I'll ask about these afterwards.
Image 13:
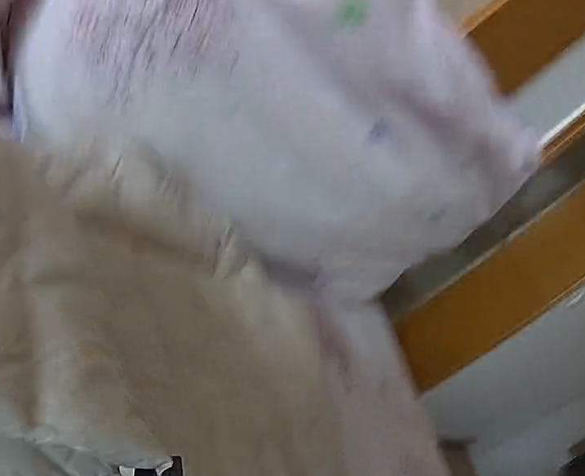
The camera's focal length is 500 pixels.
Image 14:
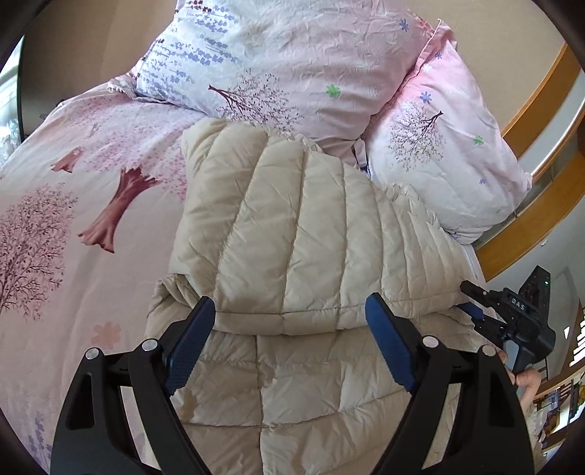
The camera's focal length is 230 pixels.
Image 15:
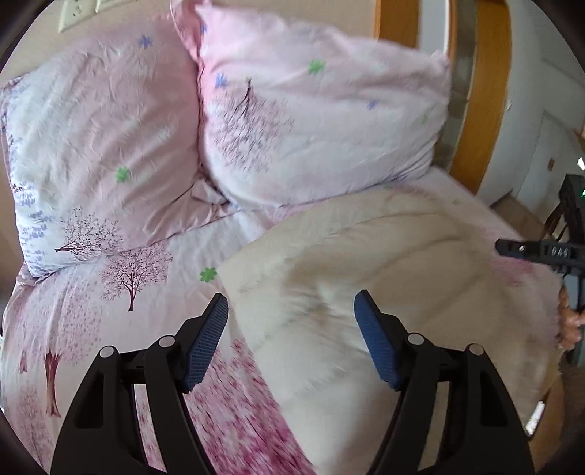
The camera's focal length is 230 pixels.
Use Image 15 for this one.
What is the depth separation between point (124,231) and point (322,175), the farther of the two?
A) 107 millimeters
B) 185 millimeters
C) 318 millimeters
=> A
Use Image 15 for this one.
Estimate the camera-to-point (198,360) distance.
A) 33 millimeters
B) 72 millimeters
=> B
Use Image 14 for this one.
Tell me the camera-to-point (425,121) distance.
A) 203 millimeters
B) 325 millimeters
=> B
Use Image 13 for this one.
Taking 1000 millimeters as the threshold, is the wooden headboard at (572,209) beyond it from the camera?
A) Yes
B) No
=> A
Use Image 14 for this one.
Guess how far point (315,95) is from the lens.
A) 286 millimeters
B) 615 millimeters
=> A
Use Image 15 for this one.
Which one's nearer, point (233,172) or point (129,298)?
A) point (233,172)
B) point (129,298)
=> B
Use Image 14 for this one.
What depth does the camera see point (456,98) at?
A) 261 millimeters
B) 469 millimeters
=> A
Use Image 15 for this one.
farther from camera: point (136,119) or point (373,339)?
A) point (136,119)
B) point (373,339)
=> A
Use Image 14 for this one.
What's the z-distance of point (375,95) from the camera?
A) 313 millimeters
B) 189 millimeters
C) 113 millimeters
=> A
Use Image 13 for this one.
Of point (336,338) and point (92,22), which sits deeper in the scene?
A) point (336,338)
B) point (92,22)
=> A
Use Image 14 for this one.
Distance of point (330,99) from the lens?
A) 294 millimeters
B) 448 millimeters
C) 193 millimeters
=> A
